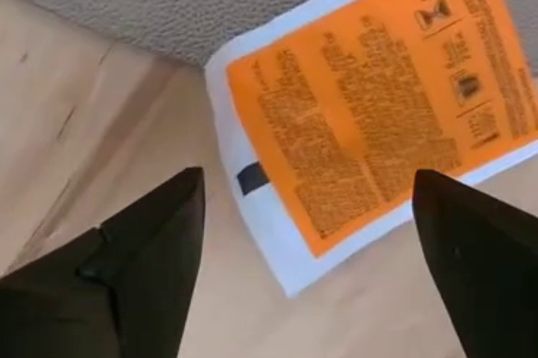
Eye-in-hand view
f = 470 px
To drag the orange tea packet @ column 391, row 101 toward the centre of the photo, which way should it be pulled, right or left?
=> left
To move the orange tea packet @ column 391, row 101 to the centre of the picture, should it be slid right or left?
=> left
